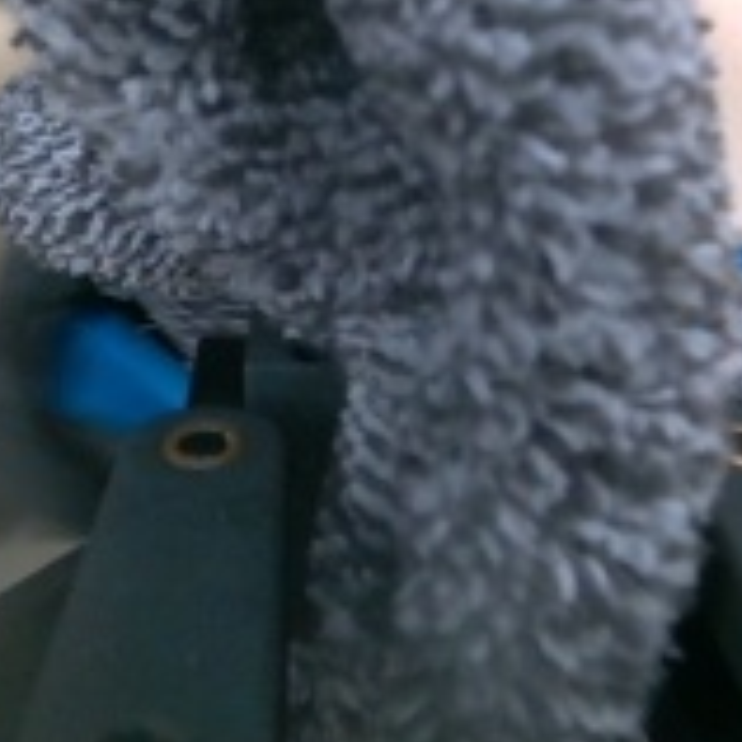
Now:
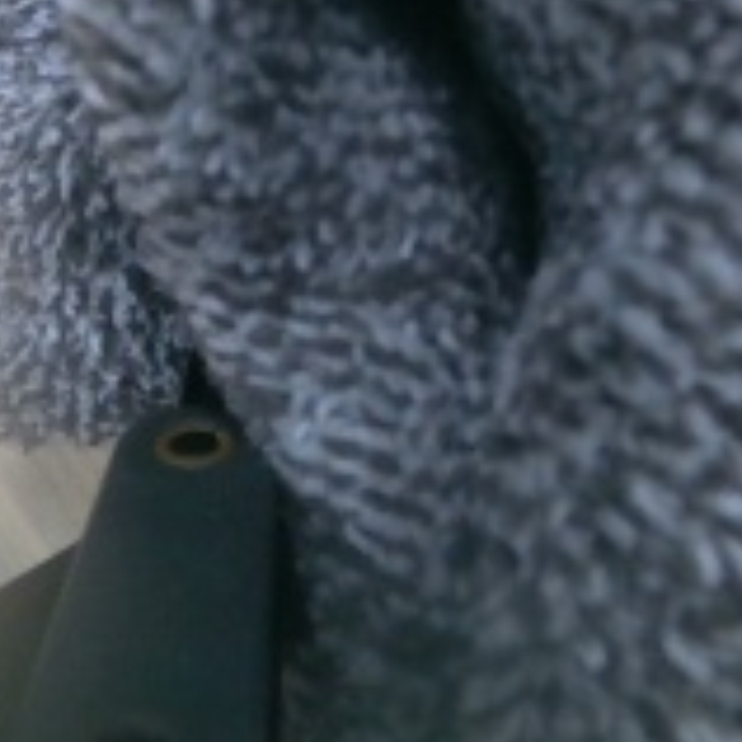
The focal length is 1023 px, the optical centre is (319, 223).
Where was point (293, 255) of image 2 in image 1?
moved
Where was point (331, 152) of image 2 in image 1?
moved
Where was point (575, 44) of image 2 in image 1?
moved
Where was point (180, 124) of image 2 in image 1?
moved
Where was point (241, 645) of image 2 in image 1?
on the gripper
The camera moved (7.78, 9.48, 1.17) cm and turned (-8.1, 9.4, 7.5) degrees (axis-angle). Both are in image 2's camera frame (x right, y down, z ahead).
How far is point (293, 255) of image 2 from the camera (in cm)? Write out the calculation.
In image 1: it moved, so can't triangulate
Estimated depth ≈ 7.3 cm
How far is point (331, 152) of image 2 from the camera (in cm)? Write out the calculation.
In image 1: it moved, so can't triangulate
Estimated depth ≈ 7.2 cm
